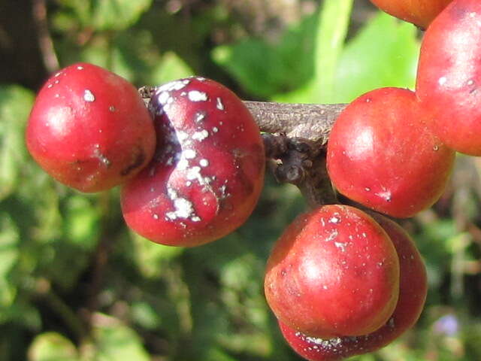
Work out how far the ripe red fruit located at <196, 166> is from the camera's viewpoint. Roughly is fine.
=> 12 cm
